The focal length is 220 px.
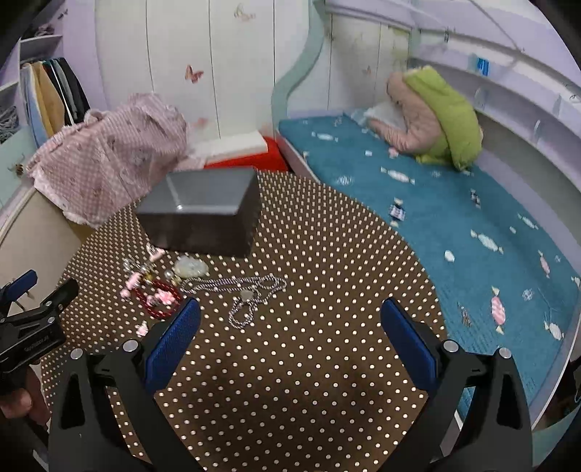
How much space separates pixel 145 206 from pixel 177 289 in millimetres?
111

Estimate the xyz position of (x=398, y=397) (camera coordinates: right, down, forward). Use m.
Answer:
(0.095, 0.142, 0.143)

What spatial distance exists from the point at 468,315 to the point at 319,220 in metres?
0.522

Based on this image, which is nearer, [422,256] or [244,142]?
[422,256]

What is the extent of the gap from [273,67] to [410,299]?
4.944 feet

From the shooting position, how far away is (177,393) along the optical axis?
0.149 metres

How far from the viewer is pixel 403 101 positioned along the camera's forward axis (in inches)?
38.79

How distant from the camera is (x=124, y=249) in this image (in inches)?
10.91

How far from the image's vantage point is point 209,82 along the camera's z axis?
109.8cm

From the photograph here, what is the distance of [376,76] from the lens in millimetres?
1315

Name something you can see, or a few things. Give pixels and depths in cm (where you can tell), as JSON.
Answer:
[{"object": "silver chain", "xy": [252, 287]}, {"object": "dark box", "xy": [203, 211], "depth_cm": 21.8}, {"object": "worktop", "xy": [309, 363], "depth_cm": 17.6}]

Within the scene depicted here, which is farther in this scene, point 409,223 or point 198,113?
point 198,113

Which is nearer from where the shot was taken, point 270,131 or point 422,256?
point 422,256

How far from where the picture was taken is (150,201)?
0.242 m

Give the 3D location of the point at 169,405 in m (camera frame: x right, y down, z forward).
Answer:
(-0.111, 0.156, 0.140)

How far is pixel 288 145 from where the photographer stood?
4.020 ft

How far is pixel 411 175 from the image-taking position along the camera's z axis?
935 millimetres

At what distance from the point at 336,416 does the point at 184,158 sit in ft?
4.377
